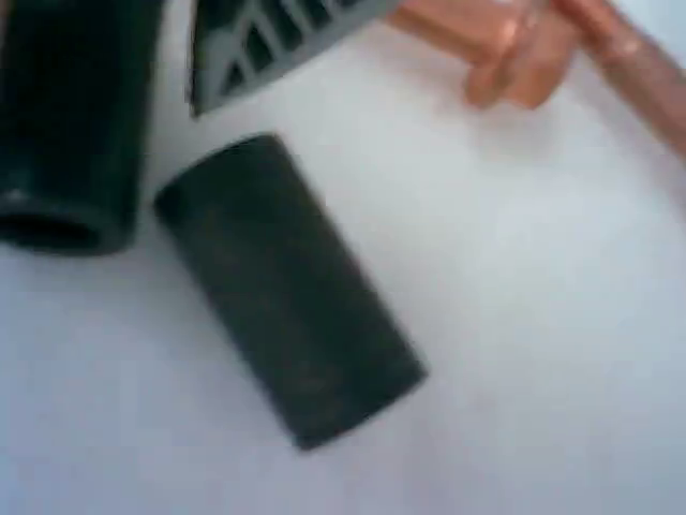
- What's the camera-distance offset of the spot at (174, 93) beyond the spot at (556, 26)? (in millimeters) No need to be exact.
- 36 mm.
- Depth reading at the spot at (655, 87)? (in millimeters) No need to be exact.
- 125 mm.
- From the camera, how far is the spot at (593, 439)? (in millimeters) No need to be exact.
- 160 mm.
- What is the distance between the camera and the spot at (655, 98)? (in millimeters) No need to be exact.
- 126 mm.
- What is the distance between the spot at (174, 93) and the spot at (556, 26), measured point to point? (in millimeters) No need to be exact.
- 112 mm.
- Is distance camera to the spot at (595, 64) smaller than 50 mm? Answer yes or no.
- No.
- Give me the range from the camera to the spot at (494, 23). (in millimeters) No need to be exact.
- 120 mm.
